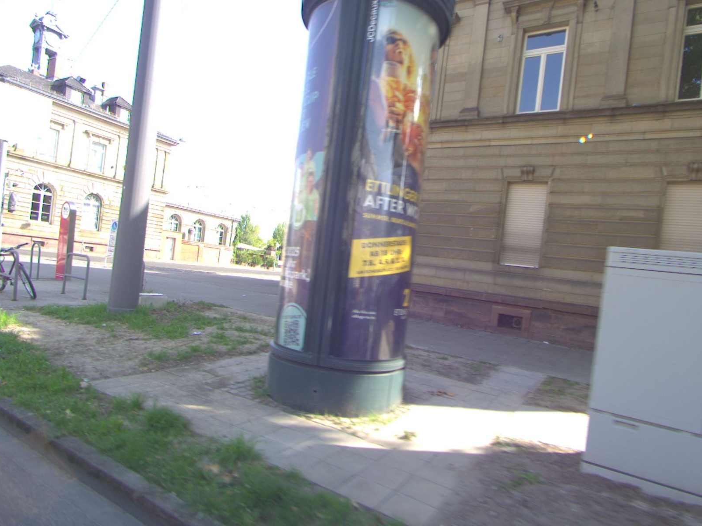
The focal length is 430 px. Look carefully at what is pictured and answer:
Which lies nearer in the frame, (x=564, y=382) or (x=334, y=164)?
(x=334, y=164)

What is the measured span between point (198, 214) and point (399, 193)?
48.0m

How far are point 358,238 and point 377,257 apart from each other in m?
0.26

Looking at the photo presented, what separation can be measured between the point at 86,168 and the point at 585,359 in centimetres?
3655

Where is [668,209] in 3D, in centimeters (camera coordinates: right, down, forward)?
(714, -116, 958)

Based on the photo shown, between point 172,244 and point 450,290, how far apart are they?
116 ft

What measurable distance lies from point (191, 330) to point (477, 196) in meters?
8.03

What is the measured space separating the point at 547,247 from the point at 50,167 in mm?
34234

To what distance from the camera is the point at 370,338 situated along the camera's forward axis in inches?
164

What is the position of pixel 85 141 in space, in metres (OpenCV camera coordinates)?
(-20.08, -8.86, 33.64)

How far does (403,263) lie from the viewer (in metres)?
4.42

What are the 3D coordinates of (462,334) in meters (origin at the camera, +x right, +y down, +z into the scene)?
(2.61, 1.61, 10.03)

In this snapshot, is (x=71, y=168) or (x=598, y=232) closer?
(x=598, y=232)

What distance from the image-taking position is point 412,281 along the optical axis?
454cm

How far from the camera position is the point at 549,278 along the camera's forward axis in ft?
34.5

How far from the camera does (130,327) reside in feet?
22.4

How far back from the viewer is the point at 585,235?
33.3 ft

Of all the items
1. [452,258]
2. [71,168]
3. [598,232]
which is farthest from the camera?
[71,168]

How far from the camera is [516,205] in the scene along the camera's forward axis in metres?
11.3

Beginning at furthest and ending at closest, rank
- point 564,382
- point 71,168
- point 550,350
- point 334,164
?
point 71,168 → point 550,350 → point 564,382 → point 334,164

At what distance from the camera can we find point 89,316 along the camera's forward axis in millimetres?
7092

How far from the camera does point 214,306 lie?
33.0 ft

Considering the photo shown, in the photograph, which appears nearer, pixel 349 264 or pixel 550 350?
pixel 349 264
